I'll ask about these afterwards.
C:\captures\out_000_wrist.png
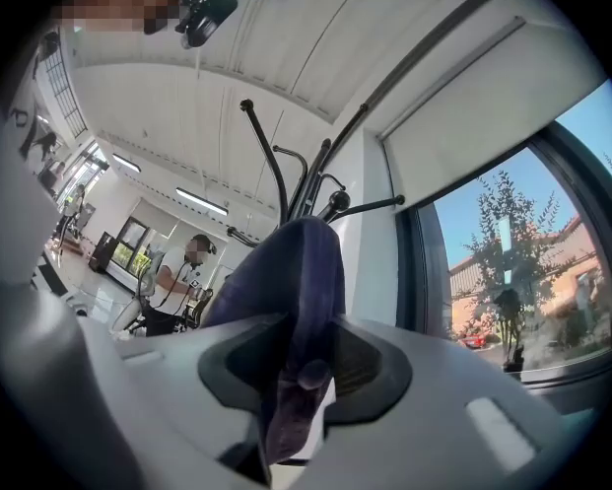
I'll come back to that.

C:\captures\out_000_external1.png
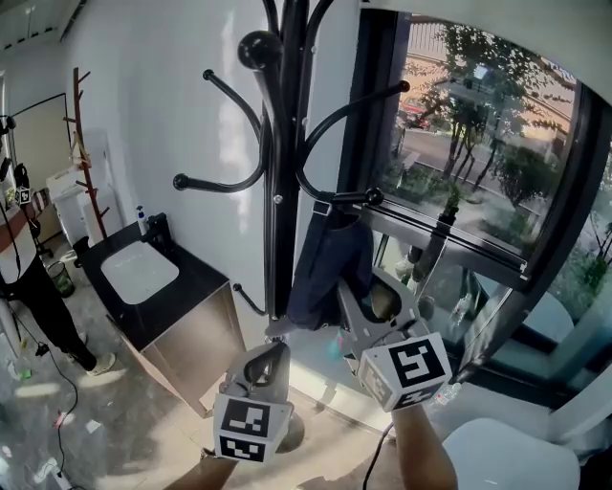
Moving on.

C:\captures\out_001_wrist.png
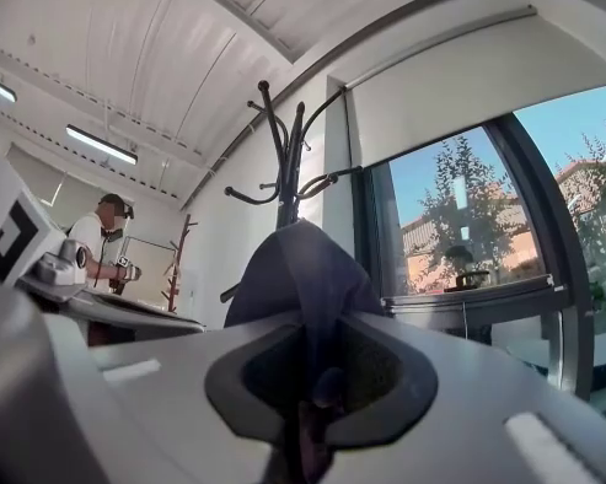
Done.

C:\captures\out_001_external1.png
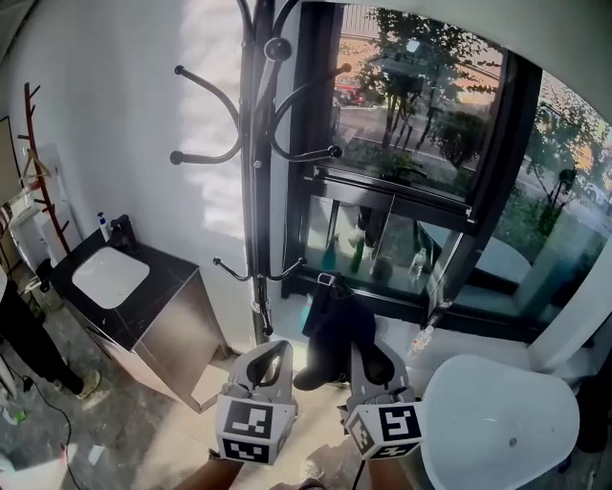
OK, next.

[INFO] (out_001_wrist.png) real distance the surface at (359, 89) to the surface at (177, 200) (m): 3.937
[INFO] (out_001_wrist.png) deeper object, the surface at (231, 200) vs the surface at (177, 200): surface at (177, 200)
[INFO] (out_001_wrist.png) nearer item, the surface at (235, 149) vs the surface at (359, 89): surface at (359, 89)
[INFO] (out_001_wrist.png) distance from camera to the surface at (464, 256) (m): 0.506
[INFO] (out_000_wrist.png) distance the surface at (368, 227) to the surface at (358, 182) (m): 0.264
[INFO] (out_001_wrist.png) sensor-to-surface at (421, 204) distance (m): 0.657
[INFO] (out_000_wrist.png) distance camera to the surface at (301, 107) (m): 1.034
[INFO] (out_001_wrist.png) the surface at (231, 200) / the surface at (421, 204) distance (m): 1.362
